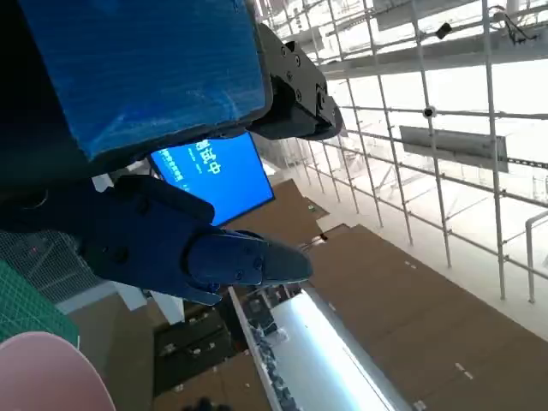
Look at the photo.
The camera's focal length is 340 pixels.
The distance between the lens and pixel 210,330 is 128.0 in.
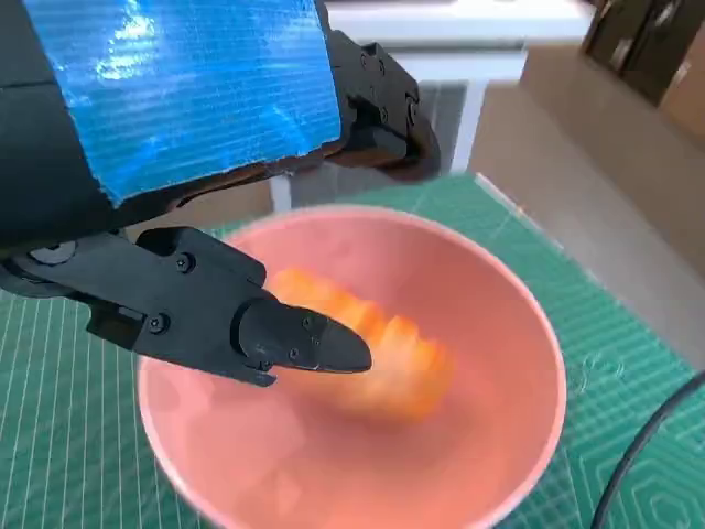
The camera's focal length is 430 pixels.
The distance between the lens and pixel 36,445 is 10.3 in.
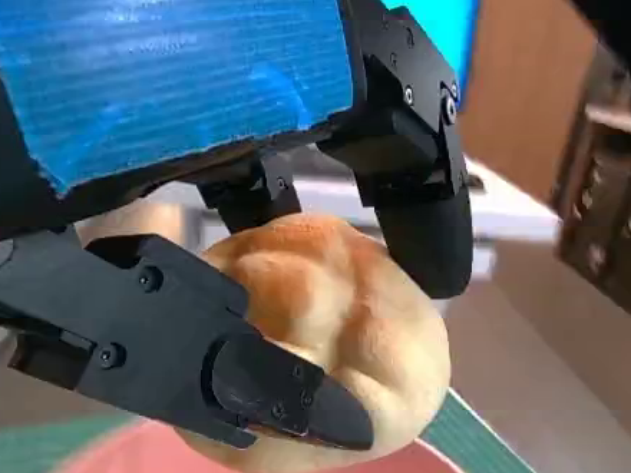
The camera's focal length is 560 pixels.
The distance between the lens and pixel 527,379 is 80.4 in.
